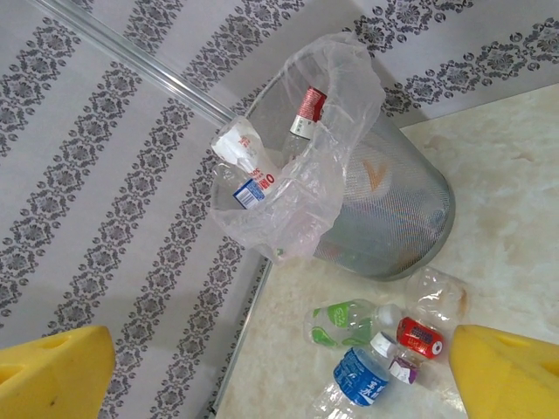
<question>If you covered the half of the photo that doesn't show the crumpled bottle seen at (438, 296), which half would stay visible, left or right?</question>
<answer>right</answer>
<question>In a sideways sweep starting at the far left edge of the camera view, does the gripper line up with the blue-labelled bottle seen at (357, 380) after or before its current spot?</question>
<answer>after</answer>
<question>Does a push to the left in the image carry the green bottle seen at (342, 321) away from or toward the crumpled bottle seen at (438, 296)?</question>
<answer>away from</answer>
